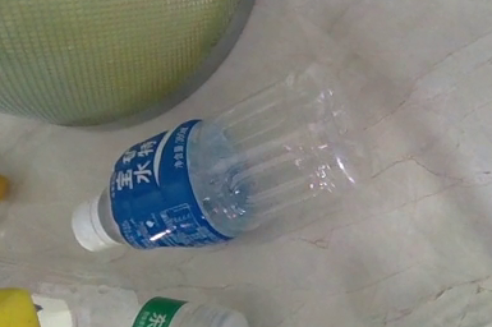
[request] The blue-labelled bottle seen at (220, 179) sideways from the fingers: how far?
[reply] left by 3.0cm
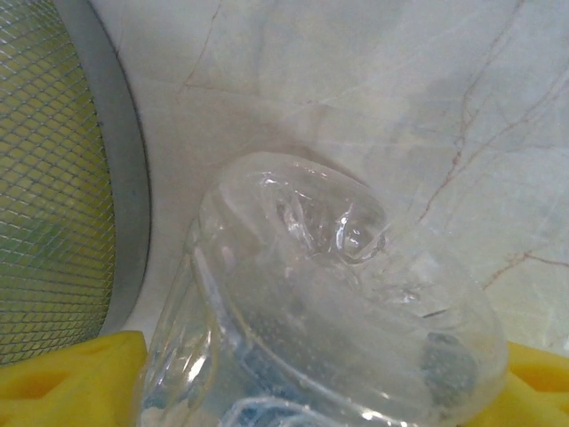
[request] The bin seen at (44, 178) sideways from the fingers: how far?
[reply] left by 6.8cm
